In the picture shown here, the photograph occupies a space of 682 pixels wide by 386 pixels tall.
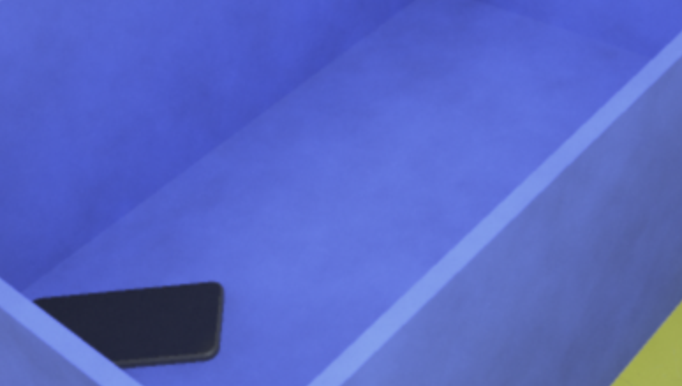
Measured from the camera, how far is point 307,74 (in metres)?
0.954

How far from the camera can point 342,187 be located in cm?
84.0

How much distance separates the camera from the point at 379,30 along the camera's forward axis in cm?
100.1

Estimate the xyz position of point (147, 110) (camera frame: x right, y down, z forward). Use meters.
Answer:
(-0.150, -0.064, 0.823)

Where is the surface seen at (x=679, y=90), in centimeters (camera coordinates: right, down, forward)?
(17.9, -5.4, 56.9)

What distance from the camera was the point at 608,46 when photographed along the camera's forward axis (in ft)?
3.070

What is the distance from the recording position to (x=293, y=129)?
0.904 m

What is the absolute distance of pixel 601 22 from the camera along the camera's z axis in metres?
0.930

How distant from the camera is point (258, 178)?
861 mm

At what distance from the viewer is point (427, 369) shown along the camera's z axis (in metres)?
0.471

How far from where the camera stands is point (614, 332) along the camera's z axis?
0.638 metres
